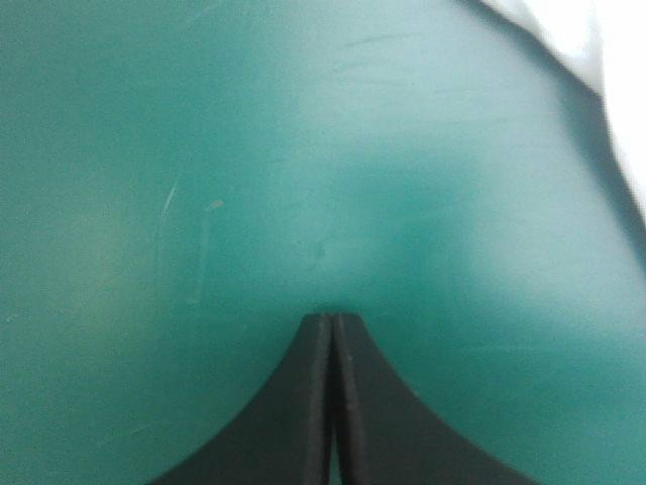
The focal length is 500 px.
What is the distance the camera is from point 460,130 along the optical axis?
11.4 centimetres

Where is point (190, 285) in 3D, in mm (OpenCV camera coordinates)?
(-33, 17, 126)

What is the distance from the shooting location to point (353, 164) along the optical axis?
11.8 cm

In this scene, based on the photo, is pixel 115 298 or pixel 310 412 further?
pixel 115 298

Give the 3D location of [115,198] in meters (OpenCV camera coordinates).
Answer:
(-0.053, -0.005, 0.128)

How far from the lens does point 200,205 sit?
0.408 ft

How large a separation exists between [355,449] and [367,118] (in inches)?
2.90

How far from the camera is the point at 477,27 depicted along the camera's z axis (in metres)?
0.110

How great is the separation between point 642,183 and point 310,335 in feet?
0.243

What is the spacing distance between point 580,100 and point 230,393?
0.107m

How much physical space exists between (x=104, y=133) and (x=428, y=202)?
0.083m

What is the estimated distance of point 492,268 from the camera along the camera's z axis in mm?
115

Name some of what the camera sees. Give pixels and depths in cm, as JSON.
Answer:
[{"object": "T-shirt", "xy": [596, 52], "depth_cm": 10.3}]

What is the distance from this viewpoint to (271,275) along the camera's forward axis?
0.403 feet

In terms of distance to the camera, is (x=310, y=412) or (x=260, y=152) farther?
(x=260, y=152)

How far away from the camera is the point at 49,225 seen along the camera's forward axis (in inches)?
5.16

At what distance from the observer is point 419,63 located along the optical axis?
0.114 metres
